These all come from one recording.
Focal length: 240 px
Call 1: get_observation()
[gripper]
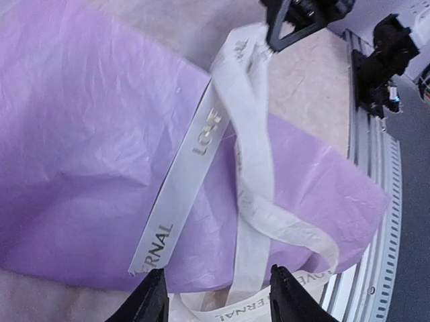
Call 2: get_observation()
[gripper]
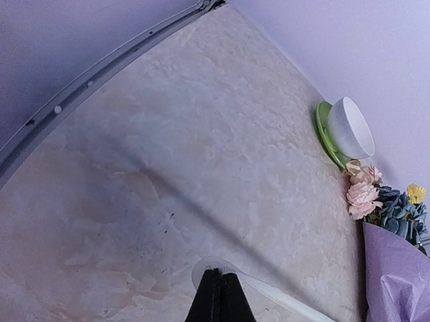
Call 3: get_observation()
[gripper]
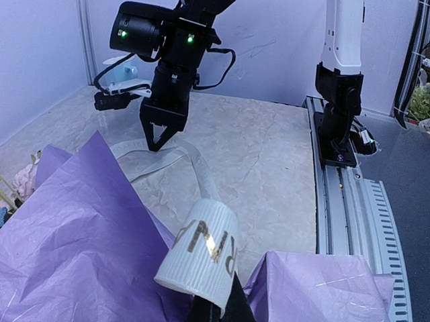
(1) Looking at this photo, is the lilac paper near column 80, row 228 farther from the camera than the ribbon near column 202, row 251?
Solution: yes
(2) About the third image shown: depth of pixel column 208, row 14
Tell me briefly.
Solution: 9.7 in, roughly.
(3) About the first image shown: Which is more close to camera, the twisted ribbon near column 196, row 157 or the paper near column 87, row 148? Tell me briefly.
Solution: The paper is closer to the camera.
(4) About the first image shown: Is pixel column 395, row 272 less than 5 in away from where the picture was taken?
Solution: no
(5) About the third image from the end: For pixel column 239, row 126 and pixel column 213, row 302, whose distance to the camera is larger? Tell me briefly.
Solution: It would be pixel column 213, row 302.
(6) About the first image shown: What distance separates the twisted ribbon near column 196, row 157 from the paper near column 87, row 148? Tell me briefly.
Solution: The distance is about 3.0 in.
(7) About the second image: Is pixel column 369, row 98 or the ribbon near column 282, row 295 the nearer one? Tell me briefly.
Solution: The ribbon near column 282, row 295, it seems.
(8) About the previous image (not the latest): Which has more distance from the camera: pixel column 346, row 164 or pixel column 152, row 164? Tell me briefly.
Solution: My answer is pixel column 346, row 164.
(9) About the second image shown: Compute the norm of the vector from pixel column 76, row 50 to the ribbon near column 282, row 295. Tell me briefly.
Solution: It comes to 12.8 in.
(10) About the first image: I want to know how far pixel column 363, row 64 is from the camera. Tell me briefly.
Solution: I'd estimate 15.2 in.
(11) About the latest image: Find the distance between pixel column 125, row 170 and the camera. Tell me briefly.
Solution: That's 14.5 in.
